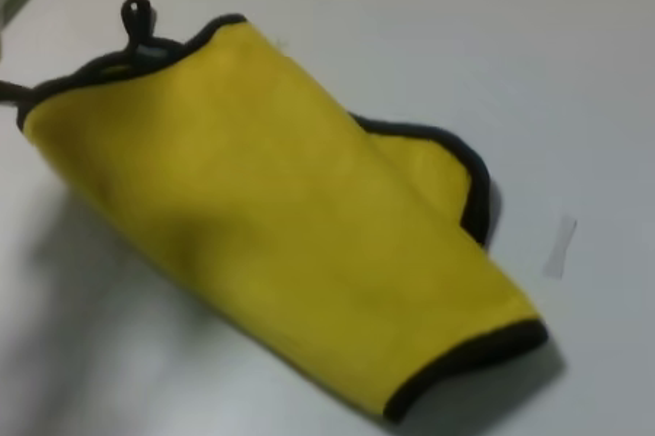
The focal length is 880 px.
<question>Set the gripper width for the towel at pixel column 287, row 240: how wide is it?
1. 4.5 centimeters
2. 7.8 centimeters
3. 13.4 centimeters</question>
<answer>3</answer>
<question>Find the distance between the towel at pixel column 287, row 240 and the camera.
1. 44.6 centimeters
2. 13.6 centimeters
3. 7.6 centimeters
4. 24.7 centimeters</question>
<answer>1</answer>
